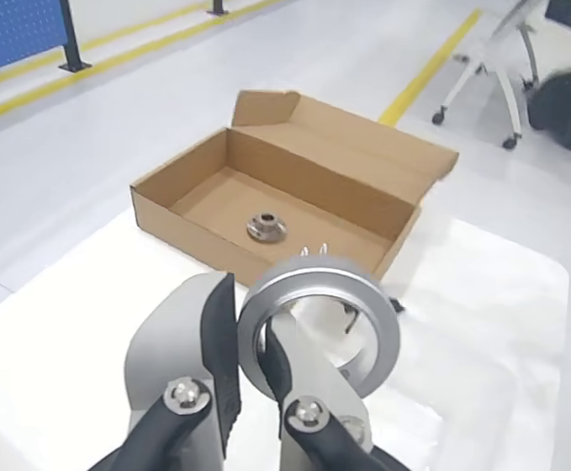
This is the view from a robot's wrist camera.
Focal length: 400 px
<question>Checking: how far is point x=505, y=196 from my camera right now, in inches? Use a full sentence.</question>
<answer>Seen from the camera, point x=505, y=196 lies at a depth of 81.0 in.</answer>
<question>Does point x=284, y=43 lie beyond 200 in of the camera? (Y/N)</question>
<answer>N</answer>
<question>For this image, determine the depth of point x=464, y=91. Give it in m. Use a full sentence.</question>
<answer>Point x=464, y=91 is at a depth of 2.906 m.</answer>
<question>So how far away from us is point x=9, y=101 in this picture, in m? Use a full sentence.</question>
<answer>In camera coordinates, point x=9, y=101 has a depth of 1.856 m.</answer>
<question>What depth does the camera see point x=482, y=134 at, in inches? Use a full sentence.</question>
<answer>The z-distance from the camera to point x=482, y=134 is 98.3 in.</answer>
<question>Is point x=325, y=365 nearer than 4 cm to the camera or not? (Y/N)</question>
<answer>N</answer>
